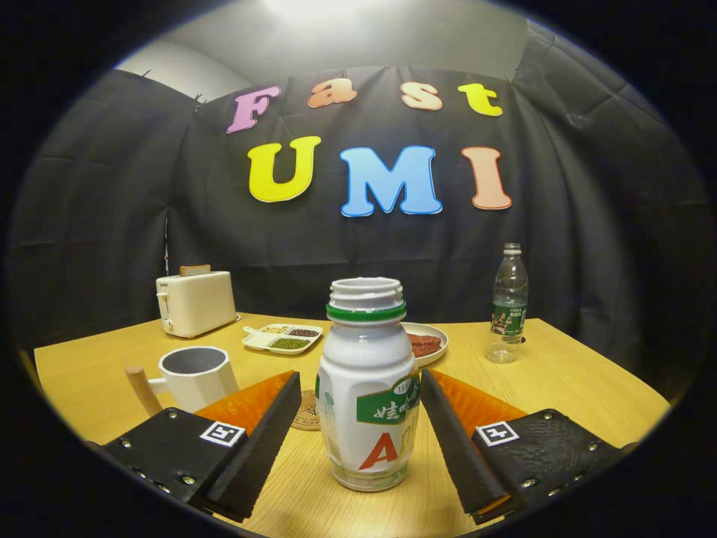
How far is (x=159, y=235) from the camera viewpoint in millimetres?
990

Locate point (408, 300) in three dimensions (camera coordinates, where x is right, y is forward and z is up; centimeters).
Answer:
(17.1, 81.6, -12.0)

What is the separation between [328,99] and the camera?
2.812 ft

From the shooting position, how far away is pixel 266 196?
93.7 cm

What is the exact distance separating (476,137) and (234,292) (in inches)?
49.09

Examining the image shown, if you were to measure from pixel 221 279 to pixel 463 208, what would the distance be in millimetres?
804

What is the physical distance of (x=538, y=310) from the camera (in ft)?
2.28

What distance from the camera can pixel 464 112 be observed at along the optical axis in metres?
0.73

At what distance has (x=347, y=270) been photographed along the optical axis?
860mm

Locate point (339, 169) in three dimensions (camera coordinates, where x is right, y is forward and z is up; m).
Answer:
(-0.074, 0.853, 0.428)

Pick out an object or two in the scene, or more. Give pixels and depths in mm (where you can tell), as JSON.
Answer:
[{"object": "white juice bottle", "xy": [367, 388], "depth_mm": 104}, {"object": "white toaster", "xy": [195, 302], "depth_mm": 516}, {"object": "wooden table", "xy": [576, 381]}, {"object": "clear water bottle", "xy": [508, 302]}, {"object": "white cup", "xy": [199, 377], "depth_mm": 150}, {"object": "round brown coaster", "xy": [308, 415], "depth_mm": 231}]

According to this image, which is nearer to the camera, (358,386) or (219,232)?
(358,386)

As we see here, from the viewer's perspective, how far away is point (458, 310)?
2.559 ft

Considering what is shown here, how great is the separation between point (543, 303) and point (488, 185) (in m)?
0.52

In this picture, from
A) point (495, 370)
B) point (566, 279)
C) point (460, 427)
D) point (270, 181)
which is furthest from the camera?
point (270, 181)

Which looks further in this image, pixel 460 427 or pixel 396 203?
pixel 396 203

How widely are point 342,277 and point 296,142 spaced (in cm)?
69.3

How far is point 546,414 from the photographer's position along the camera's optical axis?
0.06 meters
